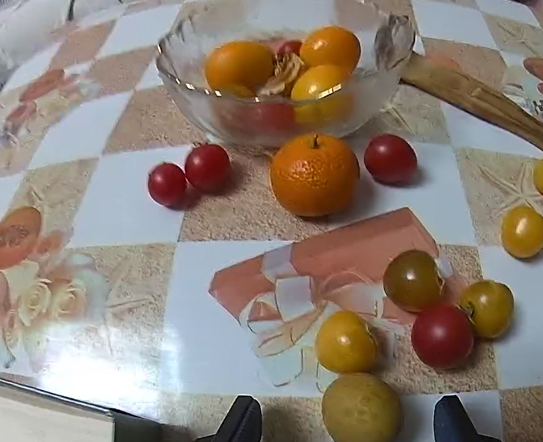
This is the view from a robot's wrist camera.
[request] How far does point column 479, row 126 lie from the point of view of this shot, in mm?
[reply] 192 mm
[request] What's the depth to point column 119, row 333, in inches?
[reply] 5.7 in
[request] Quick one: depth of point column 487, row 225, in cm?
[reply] 15.4 cm
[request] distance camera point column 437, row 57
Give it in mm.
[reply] 235 mm
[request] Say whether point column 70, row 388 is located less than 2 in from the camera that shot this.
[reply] No
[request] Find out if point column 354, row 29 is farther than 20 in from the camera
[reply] No
